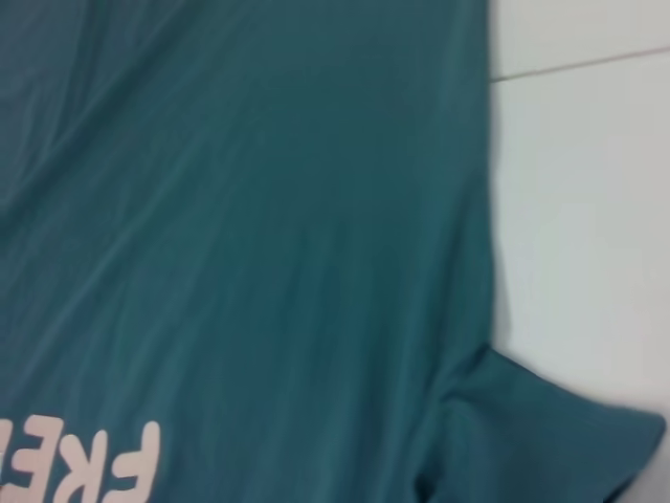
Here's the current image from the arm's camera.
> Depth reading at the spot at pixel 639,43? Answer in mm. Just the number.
340
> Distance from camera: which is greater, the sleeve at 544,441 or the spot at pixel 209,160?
spot at pixel 209,160
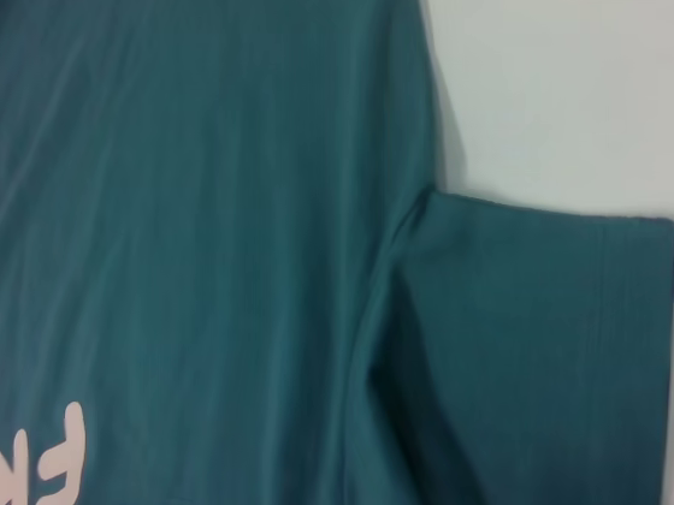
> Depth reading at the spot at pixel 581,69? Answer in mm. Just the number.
243
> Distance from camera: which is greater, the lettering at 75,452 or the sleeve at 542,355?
lettering
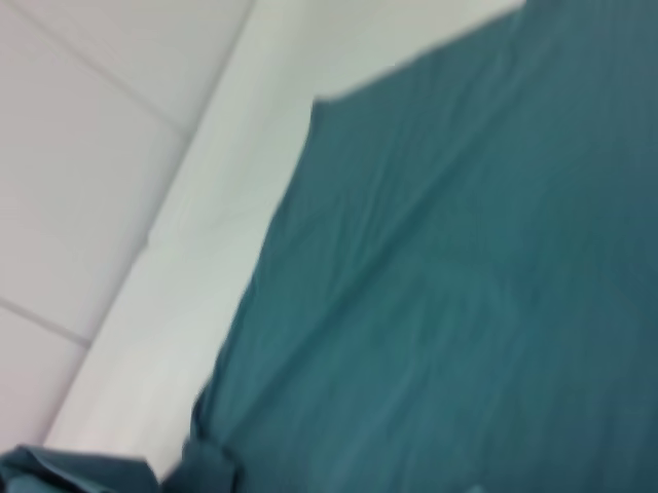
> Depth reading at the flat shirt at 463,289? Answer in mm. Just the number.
435
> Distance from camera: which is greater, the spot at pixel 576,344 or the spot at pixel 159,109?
spot at pixel 159,109
